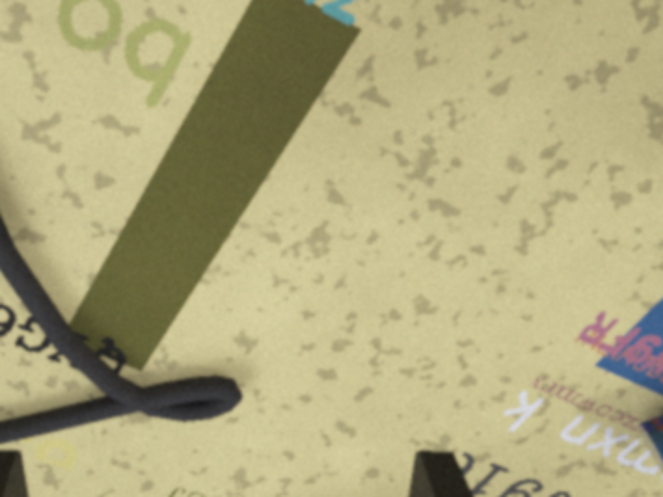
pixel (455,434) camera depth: 21.3 cm
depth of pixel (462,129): 16.4 cm
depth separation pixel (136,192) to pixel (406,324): 3.0 cm
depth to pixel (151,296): 17.6 cm
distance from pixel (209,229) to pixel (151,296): 2.2 cm
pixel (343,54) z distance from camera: 15.1 cm
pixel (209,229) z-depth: 16.8 cm
